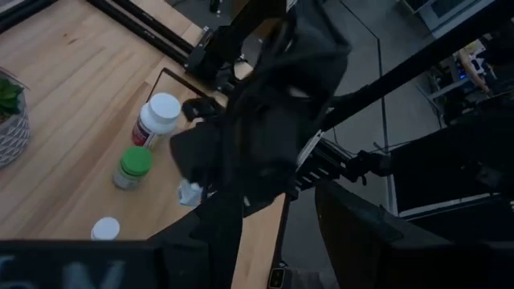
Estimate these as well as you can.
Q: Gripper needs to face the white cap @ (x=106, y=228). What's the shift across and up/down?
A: Move 23.2 cm left and 18.3 cm down to align with the white cap @ (x=106, y=228).
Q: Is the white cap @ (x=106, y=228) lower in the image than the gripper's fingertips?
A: Yes.
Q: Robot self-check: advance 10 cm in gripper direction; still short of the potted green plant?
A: yes
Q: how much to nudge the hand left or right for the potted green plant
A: Something like 36.2 cm left.
